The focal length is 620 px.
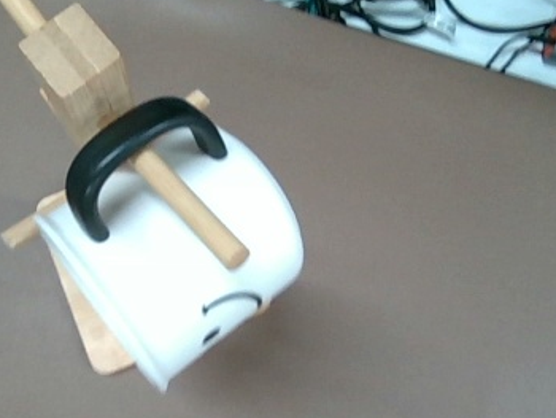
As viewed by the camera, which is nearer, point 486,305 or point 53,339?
point 53,339

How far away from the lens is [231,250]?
0.634ft

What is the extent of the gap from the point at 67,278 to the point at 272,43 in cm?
28.8

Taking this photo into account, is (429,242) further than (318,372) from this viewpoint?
Yes

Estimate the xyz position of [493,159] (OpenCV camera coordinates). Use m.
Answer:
(0.196, -0.044, 0.589)

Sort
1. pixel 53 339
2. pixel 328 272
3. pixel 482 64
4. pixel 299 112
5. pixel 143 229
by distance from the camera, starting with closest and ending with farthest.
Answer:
pixel 143 229 < pixel 53 339 < pixel 328 272 < pixel 299 112 < pixel 482 64

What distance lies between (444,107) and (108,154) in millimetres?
450

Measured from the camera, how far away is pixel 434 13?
63.3 centimetres

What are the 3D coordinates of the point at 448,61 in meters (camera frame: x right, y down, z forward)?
(0.160, -0.138, 0.612)

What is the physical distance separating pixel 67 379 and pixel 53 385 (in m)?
0.013

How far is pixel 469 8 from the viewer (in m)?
0.640

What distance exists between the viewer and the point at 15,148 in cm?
54.3

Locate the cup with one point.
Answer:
(189, 270)

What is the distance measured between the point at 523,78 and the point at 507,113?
0.134 ft

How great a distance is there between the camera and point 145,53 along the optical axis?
1.906ft

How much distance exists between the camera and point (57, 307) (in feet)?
1.669

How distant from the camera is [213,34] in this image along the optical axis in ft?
1.944

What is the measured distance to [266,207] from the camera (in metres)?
0.250
